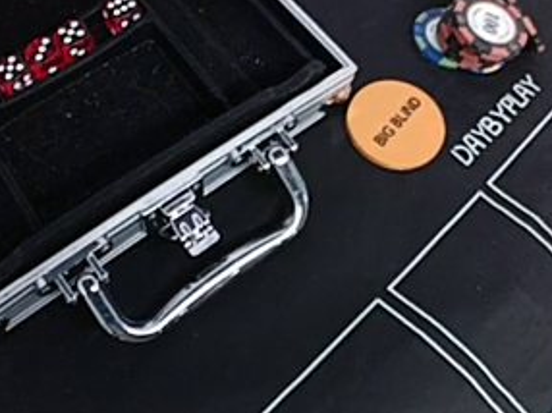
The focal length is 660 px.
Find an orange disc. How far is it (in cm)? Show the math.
Location: (396, 126)
Endpoints: (361, 90), (431, 159)
Span in pixels = √((431 - 361)² + (159 - 90)²) = 98 px
True span ≈ 4.8 cm
Depth = focal length · true span / span in pixels = 660 · 4.8 / 98 = 32.3 cm
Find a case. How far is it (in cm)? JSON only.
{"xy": [101, 163], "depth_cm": 28.1}
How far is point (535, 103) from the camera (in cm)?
33.3
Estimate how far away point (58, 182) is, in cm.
27.4
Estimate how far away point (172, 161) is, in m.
0.252
